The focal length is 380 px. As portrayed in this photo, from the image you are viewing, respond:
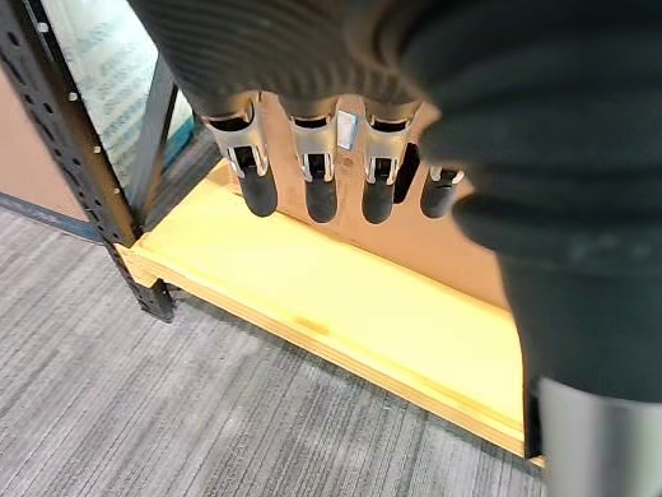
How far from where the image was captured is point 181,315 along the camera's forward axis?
0.632 m

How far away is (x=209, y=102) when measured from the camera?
0.101 meters

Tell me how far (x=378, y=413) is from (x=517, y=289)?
56.4 centimetres

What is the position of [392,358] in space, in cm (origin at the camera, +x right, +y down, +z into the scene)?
(7.1, 12.7, 42.9)

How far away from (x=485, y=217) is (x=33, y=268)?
806 millimetres

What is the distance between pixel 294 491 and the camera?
49.8 cm

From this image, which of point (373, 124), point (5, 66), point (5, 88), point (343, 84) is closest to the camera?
point (343, 84)

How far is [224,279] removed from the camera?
1.551 feet

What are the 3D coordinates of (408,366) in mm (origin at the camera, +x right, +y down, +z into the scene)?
(88, 135, 426)

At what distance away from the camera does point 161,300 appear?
23.87 inches

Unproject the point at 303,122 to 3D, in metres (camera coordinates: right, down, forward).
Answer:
(-0.009, -0.042, 0.134)

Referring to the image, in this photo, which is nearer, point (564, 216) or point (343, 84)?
point (564, 216)

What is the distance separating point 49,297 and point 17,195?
194 millimetres

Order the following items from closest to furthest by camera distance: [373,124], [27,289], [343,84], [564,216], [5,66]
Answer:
[564,216], [343,84], [373,124], [5,66], [27,289]

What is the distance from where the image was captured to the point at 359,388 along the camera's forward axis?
1.919ft

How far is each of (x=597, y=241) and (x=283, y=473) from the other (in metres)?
0.563

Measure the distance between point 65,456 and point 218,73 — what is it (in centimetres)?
61.0

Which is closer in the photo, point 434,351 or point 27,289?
point 434,351

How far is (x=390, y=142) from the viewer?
13.5 centimetres

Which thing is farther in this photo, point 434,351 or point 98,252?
point 98,252

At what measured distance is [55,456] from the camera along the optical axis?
506 mm

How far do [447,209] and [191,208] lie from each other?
45.4 centimetres

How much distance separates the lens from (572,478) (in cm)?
6.2
